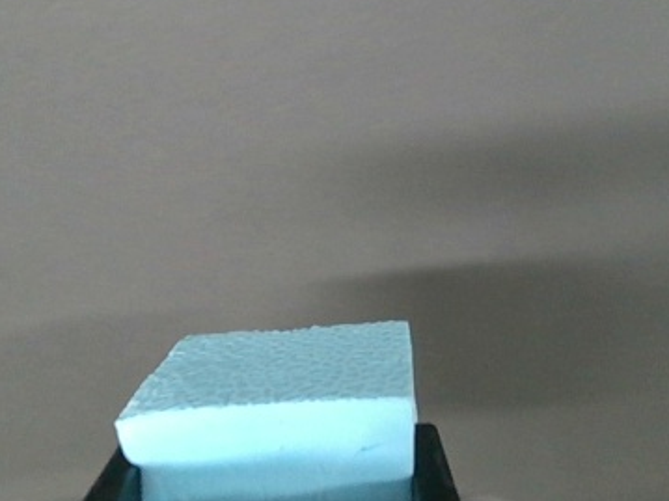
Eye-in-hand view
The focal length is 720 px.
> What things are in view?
A light blue block, two dark gripper fingers and a plain grey surface are in view.
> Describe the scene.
A pale blue block with a textured top sits at the bottom of the view, between two dark gripper fingers. Behind it is a plain grey surface with soft, dark shadows on the right.
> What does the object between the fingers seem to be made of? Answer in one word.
Foam
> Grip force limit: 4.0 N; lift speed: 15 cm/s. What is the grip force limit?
The grip force limit is 4.0 N.
> Which object has the greater depth, the blue block at (273, 399) or point (297, 27)?
Point (297, 27).
